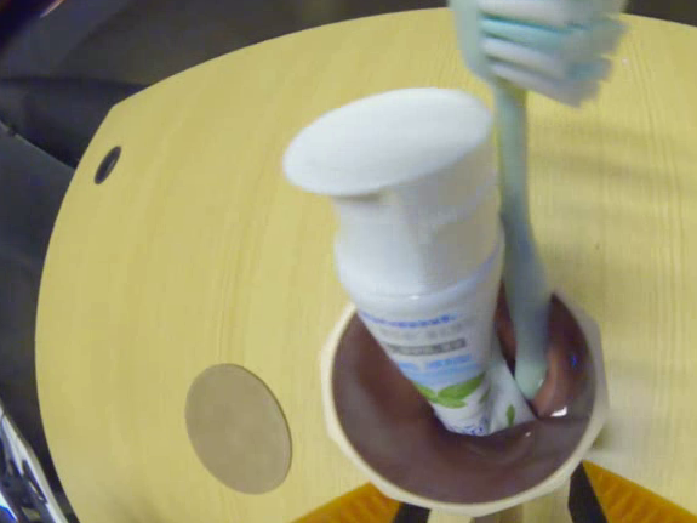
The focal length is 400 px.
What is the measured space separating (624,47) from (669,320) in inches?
9.29

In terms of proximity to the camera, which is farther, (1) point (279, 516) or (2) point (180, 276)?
(2) point (180, 276)

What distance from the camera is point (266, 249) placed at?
0.252m

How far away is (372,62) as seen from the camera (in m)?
0.280

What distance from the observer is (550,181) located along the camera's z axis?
190 millimetres

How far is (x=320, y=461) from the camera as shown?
197 millimetres

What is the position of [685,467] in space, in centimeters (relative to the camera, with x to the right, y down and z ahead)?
(15.8, 11.9, 11.3)

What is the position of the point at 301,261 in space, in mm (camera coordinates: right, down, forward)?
(-29, 0, 237)

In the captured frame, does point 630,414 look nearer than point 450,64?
Yes

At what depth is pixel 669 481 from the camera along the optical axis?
0.115m

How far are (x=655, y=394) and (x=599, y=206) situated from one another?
119mm

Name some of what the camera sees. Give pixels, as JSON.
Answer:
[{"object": "cup", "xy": [447, 470]}, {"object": "toothpaste tube", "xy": [416, 244]}]

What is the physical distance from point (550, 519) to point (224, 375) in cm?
21.5

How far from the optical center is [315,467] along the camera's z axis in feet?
0.648

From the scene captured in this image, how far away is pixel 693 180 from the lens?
154 mm

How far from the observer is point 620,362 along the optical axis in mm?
148

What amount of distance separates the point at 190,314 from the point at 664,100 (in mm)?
366

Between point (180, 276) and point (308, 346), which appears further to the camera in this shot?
point (180, 276)
